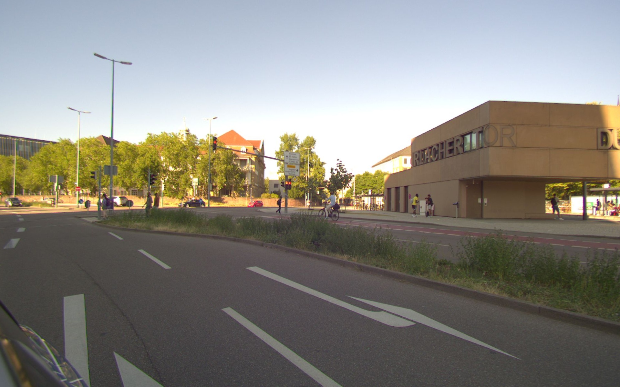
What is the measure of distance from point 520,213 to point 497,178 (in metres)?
5.33

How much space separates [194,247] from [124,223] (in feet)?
32.3

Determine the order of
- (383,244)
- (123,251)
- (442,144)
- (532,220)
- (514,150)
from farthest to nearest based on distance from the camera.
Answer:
(442,144) > (532,220) > (514,150) > (123,251) > (383,244)

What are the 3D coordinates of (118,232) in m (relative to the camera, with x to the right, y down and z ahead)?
(-8.46, 1.77, 14.63)

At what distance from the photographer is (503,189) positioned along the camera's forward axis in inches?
941

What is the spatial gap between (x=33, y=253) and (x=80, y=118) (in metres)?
40.7

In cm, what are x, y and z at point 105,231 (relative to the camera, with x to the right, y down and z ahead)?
(-935, 178, 1511)

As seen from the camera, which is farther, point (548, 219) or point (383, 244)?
point (548, 219)

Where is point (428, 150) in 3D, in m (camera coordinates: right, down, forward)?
(11.15, -3.69, 29.27)

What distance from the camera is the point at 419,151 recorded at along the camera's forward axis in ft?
102

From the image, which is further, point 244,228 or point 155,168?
point 155,168

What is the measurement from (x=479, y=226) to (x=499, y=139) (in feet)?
18.8

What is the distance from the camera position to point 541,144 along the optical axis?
20539mm

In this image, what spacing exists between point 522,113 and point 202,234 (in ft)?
67.4

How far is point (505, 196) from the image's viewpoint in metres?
24.0

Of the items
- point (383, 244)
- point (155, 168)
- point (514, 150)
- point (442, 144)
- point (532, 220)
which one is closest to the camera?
point (383, 244)

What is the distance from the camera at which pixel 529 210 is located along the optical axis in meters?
24.6

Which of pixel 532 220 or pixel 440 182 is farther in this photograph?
pixel 440 182

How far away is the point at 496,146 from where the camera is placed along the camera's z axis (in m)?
20.3

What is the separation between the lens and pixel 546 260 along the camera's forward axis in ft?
18.1

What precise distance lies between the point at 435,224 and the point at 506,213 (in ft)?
26.0

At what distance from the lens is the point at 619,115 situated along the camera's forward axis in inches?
820

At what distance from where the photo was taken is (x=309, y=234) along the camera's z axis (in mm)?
8441
